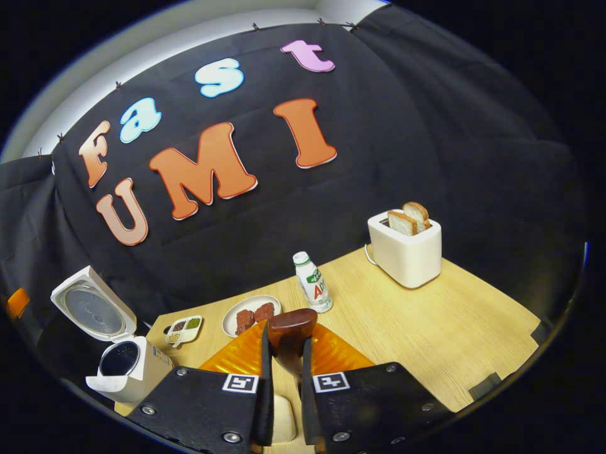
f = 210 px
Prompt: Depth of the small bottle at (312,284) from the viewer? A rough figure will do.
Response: 18 in

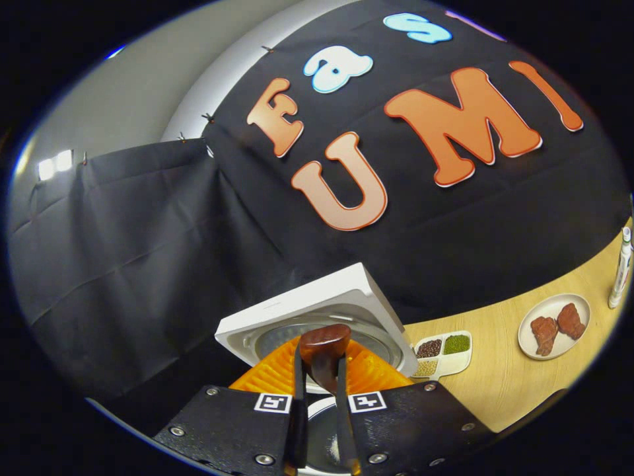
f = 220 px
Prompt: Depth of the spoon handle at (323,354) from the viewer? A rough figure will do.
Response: 4 in

